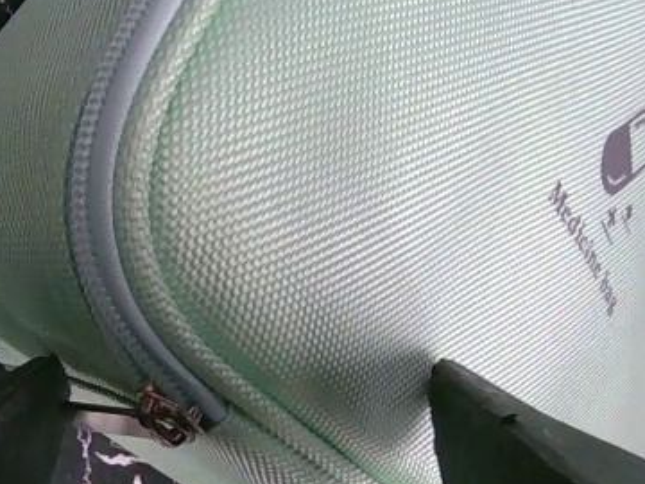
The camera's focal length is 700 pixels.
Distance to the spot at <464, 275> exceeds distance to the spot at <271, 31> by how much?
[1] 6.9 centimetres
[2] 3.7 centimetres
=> 2
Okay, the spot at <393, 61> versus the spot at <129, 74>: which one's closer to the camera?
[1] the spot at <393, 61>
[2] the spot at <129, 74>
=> 2
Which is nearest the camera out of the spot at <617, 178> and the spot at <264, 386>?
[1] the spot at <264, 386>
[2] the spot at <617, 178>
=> 1
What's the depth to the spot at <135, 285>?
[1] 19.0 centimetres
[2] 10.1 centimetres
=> 2
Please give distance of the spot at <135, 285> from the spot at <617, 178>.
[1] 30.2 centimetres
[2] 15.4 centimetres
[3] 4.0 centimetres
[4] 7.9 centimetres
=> 2
